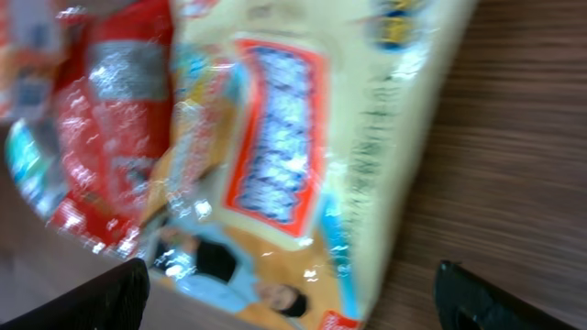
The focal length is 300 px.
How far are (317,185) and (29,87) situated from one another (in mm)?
165

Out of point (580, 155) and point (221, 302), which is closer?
point (580, 155)

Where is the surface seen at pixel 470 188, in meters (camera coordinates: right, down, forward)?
(0.072, 0.010, 0.118)

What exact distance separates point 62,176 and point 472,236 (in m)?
0.279

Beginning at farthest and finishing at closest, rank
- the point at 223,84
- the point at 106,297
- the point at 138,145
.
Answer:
the point at 138,145
the point at 223,84
the point at 106,297

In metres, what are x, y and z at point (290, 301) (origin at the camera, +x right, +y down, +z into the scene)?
(0.000, 0.065, 0.141)

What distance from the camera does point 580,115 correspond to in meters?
0.098

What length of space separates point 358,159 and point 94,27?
161mm

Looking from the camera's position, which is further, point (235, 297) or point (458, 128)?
point (235, 297)

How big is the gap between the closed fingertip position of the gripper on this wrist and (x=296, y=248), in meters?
0.039

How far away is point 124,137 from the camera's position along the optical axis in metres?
0.167

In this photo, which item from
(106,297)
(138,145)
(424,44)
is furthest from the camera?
(138,145)

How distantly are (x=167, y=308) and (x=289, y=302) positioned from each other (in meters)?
0.150

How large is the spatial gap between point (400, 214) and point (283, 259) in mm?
57

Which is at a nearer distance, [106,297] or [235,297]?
[106,297]

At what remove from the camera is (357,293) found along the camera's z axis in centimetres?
13.0

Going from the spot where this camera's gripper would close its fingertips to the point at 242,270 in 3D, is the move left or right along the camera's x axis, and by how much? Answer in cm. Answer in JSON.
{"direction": "left", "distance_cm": 2.3}

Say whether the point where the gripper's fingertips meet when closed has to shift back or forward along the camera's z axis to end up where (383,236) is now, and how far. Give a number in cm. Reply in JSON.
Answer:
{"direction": "forward", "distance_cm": 2.2}

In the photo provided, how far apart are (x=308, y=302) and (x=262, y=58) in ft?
0.362

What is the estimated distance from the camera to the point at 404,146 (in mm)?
104

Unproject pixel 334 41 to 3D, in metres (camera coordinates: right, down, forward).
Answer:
(0.014, -0.041, 0.098)

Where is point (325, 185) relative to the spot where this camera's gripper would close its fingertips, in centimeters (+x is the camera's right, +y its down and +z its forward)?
(1.4, -2.6, 2.4)

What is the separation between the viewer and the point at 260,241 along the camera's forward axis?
0.140 metres

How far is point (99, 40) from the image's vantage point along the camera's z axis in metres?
0.160

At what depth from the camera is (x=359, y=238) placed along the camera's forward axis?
0.118m

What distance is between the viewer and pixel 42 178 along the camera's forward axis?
22.9cm

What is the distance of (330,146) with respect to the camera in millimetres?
113
